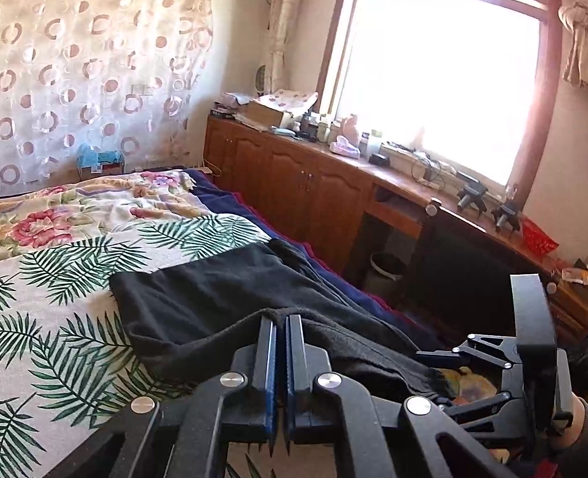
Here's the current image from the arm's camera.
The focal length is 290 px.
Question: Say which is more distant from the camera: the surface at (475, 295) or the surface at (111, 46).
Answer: the surface at (111, 46)

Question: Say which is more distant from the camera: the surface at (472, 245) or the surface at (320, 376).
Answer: the surface at (472, 245)

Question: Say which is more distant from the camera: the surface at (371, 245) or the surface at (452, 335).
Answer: the surface at (371, 245)

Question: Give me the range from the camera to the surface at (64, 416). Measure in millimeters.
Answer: 145 mm

